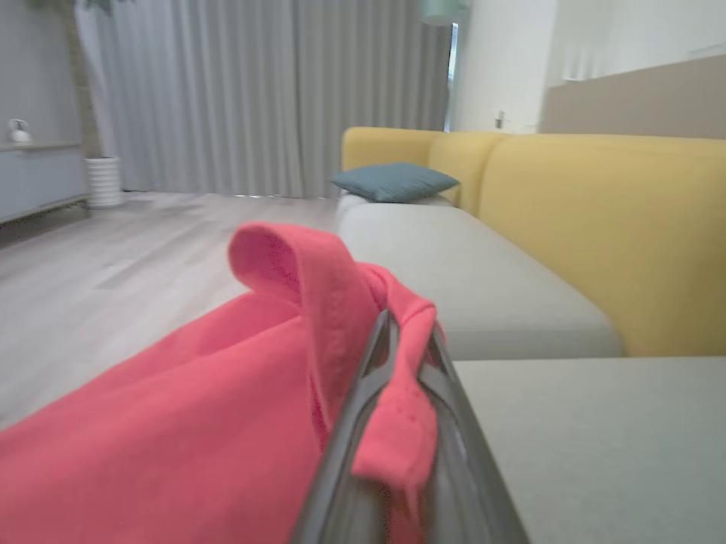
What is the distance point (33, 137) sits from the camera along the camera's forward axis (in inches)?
102.90

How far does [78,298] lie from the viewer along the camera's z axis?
1485 millimetres

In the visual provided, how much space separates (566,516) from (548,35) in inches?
78.79

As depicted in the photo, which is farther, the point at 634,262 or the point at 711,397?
the point at 634,262

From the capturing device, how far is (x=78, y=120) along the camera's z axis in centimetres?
285.4

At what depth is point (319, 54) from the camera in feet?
11.069

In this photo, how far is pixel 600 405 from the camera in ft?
1.213

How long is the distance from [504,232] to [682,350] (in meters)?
0.778

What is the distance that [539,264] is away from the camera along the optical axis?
932 millimetres

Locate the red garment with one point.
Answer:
(145,424)

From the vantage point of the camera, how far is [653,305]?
621 mm

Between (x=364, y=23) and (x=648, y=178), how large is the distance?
10.995 feet

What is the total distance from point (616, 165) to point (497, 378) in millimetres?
631

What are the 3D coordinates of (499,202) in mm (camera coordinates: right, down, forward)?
(521, -265, 1379)

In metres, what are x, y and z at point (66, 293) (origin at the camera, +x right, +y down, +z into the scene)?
(-1.148, 0.086, 1.522)

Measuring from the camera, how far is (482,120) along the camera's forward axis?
8.211 ft

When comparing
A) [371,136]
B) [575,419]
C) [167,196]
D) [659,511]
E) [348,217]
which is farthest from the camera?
[167,196]

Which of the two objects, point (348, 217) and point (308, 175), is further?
point (308, 175)
